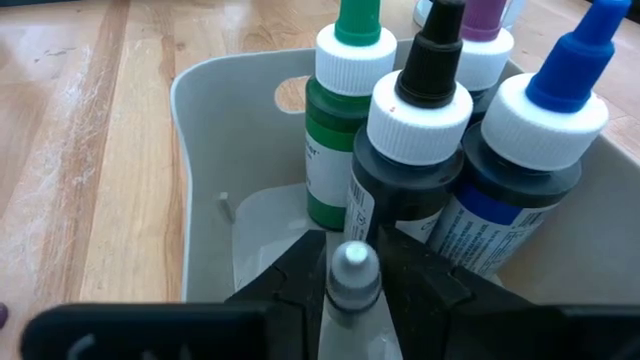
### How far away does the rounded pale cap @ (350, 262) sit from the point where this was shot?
It's 9.0 centimeters away.

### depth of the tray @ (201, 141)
14.2 centimeters from the camera.

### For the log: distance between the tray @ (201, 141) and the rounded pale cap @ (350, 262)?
Somewhere around 9.0 centimeters.

